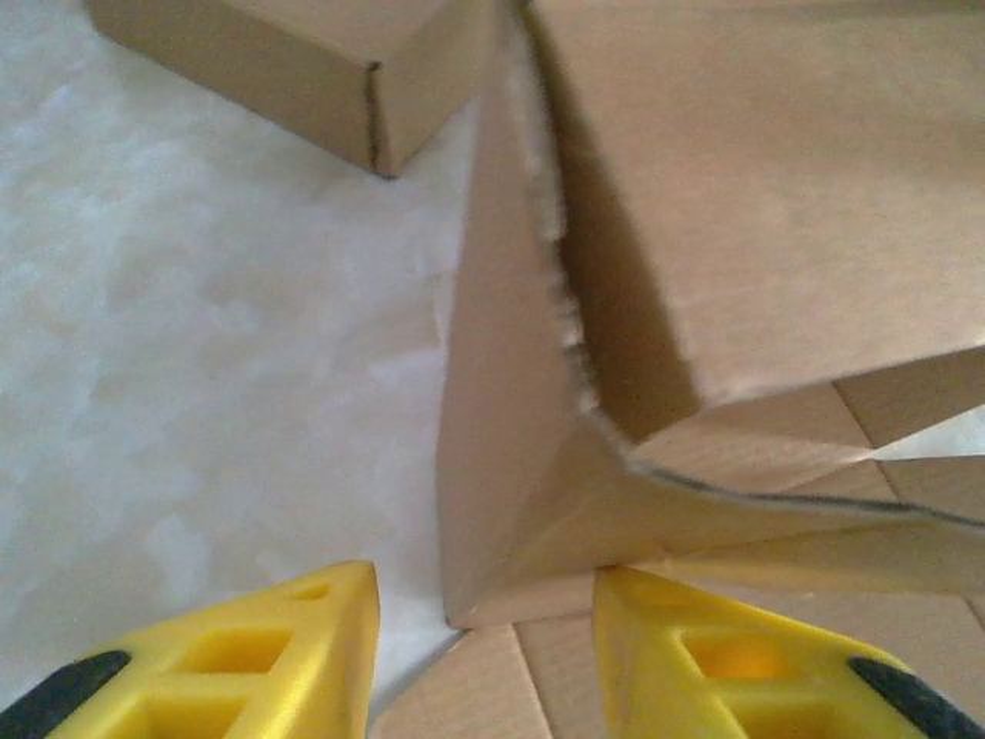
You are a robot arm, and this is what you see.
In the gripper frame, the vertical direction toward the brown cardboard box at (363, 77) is up.
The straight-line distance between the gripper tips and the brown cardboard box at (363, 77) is 0.184 metres.
